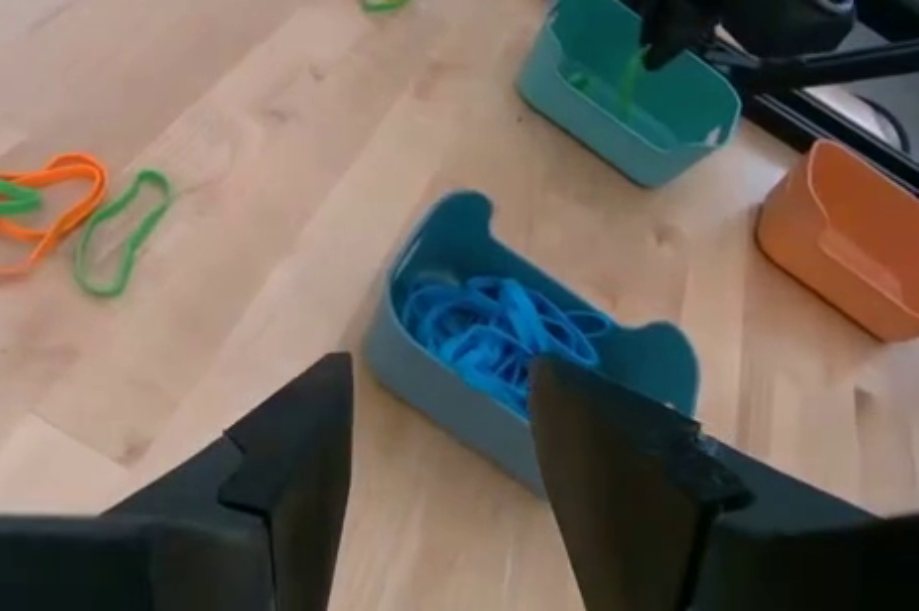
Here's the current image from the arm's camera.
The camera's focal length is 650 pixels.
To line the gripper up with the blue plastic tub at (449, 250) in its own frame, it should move 1.0 in to the right and 1.9 in down.
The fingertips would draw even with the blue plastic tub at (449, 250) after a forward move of 9.3 in.
